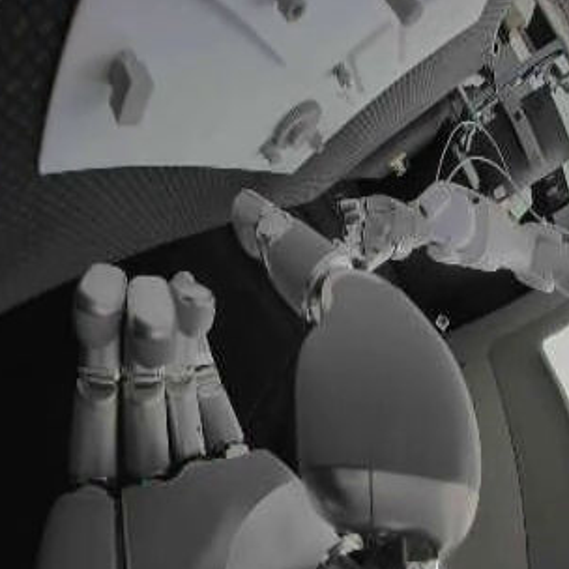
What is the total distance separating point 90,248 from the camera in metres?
0.202

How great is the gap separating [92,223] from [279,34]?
192mm

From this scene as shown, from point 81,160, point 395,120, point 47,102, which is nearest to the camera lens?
point 47,102

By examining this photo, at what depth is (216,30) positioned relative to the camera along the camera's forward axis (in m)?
0.113

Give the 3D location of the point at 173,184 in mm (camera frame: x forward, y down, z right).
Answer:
(227, -82, -108)

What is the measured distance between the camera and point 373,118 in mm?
453

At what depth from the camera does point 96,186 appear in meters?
0.151

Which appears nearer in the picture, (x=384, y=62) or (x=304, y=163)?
(x=384, y=62)

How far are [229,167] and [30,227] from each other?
0.677 ft

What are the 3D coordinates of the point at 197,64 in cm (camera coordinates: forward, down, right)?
(12.6, -10.8, -4.9)

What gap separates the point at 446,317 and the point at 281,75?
10.125 feet

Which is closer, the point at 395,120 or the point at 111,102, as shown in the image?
the point at 111,102

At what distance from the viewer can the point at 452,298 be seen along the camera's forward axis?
2.504 metres

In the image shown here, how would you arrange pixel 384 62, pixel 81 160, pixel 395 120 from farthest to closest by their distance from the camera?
pixel 395 120
pixel 384 62
pixel 81 160

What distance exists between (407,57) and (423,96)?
0.309 metres

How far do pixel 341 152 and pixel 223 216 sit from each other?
30.1 cm

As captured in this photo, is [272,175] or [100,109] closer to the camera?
[100,109]

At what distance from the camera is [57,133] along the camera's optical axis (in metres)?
0.089

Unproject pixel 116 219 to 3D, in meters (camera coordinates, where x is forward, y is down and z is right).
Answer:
(0.203, -0.053, -0.157)

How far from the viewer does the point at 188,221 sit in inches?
13.11

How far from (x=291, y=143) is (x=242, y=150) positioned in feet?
0.181

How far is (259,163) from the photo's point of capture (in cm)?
31.9

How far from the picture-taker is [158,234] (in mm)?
295
